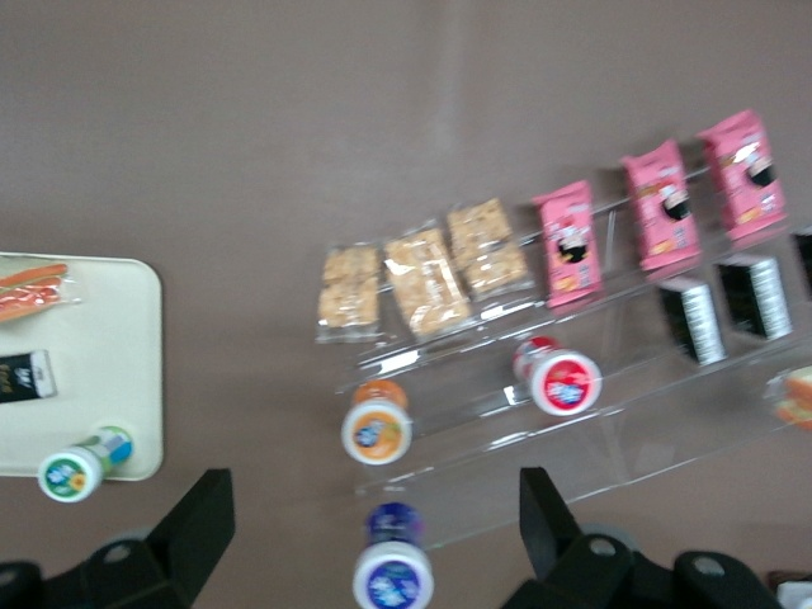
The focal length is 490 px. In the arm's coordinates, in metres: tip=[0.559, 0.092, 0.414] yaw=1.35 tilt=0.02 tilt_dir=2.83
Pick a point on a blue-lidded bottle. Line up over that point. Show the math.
Blue-lidded bottle: pixel (393, 570)
Spot straight below the gripper: (404, 315)
Gap right in the picture ~ -0.008 m
Gap up in the picture ~ -0.168 m
Picture right, in the arm's axes = (cos(yaw), sin(yaw)) = (cos(1.35), sin(1.35)) = (0.219, 0.976)
Picture up, in the arm's axes = (-sin(yaw), cos(yaw)) = (-0.976, 0.219)
Move = gap right * picture right + gap up * picture up = -0.008 * (0.219, 0.976) + (-0.168) * (-0.976, 0.219) = (0.162, -0.045) m
Target = tip + move = (0.559, 0.092) + (0.162, -0.045) = (0.721, 0.047) m
Length of the move = sqrt(0.162**2 + (-0.045)**2) = 0.168 m
Lined up to begin with (within 0.02 m)? 0.168 >= 0.02, so no
